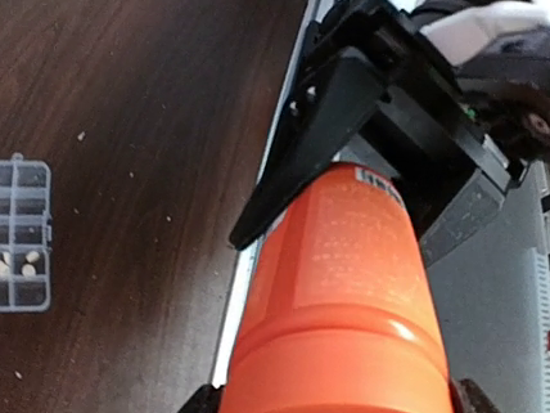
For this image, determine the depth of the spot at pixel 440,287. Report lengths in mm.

492

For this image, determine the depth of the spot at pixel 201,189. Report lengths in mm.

423

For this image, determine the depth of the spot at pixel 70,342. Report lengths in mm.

318

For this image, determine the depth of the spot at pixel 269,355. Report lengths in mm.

80

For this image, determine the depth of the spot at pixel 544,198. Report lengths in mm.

664

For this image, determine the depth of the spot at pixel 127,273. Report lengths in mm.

362

